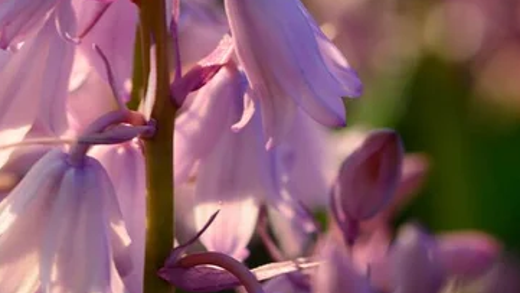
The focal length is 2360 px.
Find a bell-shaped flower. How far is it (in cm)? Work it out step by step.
Location: (225, 163)
Edges: (215, 75), (238, 257)
Span in the image = √((238 − 215)² + (257 − 75)²) = 183 px
Physical span ≈ 1.9 cm
Distance = focal length × physical span / span in the image = 2360 × 1.9 / 183 = 24.5 cm
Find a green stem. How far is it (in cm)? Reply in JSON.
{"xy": [160, 100], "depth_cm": 22.5}
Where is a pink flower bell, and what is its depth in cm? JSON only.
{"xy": [284, 51], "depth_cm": 22.1}
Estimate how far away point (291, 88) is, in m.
0.222
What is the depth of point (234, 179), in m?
0.242
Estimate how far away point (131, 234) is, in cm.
23.1
